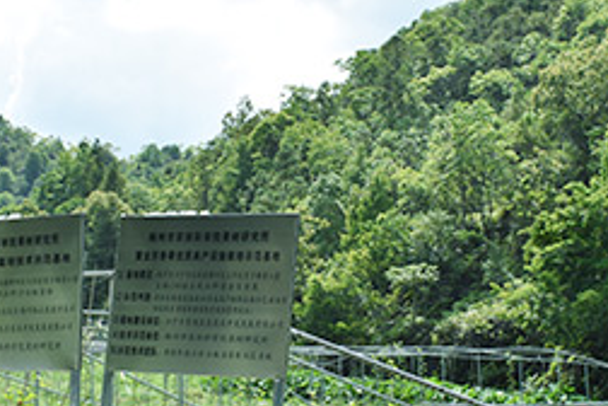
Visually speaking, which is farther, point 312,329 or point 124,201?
point 124,201

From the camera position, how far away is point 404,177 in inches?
1547

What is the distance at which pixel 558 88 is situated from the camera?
34.1 meters

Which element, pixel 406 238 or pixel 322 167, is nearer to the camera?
pixel 406 238

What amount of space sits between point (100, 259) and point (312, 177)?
1433 cm

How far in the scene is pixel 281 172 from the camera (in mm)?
52155

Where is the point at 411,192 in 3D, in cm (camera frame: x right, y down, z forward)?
(421, -40, 3784)

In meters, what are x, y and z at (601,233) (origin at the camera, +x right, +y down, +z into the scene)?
(7.87, 0.81, 25.43)

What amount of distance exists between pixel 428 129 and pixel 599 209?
23.3m

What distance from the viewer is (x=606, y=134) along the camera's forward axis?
31140 millimetres

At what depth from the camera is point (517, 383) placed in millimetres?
27631

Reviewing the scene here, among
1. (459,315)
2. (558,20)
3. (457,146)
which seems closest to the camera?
(459,315)

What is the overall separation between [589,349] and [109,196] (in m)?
36.0

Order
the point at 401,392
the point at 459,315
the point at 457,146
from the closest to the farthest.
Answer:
1. the point at 401,392
2. the point at 459,315
3. the point at 457,146

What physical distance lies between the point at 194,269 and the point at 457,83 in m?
48.5

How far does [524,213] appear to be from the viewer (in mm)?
33532

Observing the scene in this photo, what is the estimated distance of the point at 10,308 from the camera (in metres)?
5.20

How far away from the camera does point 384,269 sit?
35.4 meters

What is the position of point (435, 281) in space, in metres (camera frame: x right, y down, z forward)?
(4.59, 2.75, 33.42)

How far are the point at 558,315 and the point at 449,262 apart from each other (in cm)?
867

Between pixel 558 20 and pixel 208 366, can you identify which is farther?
pixel 558 20

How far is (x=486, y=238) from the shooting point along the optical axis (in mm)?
33927

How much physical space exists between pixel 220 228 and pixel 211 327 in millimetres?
501
